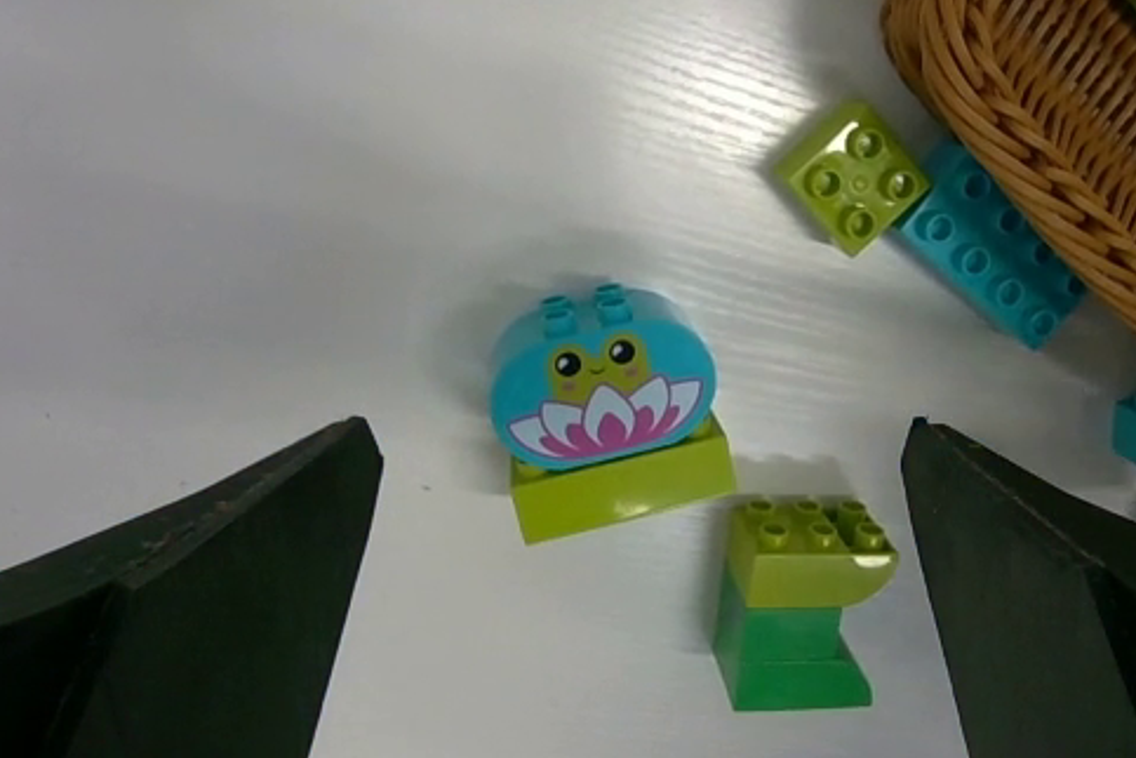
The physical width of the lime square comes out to 0.032m.
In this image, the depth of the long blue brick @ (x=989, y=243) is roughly 0.277m.
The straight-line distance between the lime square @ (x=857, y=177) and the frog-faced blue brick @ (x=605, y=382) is 0.093m.
